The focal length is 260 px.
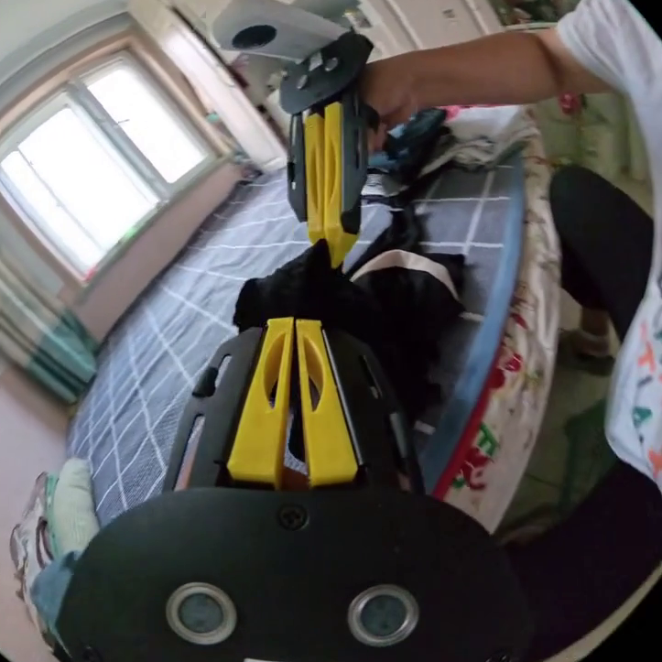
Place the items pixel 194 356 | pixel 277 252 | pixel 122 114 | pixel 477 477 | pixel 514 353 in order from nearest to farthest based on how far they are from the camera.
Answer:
pixel 477 477
pixel 514 353
pixel 194 356
pixel 277 252
pixel 122 114

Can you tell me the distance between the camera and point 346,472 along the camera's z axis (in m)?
0.064

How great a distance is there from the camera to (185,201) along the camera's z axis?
170.8 cm

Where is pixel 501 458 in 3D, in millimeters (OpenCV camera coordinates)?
(204, 149, 250)

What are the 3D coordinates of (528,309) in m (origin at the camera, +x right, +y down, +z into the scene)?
(0.310, -0.028, 0.339)

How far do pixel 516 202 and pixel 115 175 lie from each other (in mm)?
2648

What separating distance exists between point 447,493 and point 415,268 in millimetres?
341

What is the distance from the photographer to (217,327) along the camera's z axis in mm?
744

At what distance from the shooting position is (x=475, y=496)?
0.236m

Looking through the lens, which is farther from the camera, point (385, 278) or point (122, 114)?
point (122, 114)

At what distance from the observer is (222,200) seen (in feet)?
6.281

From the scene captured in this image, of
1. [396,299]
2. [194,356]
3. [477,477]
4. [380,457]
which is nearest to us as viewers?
[380,457]

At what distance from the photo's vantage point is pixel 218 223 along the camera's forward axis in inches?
70.27

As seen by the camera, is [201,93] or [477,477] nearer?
[477,477]

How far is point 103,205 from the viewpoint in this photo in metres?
1.434

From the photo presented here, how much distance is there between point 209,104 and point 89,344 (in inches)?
83.15

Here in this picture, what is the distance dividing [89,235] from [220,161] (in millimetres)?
1307

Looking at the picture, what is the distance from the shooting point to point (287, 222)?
1029 mm

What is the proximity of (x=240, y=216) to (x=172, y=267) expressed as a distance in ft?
2.257

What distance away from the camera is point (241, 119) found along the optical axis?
141.7 centimetres

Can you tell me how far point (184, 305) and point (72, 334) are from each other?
1167 millimetres

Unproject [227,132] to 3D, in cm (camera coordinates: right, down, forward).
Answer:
(-81.2, -164.3, 162.4)

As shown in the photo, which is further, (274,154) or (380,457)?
(274,154)
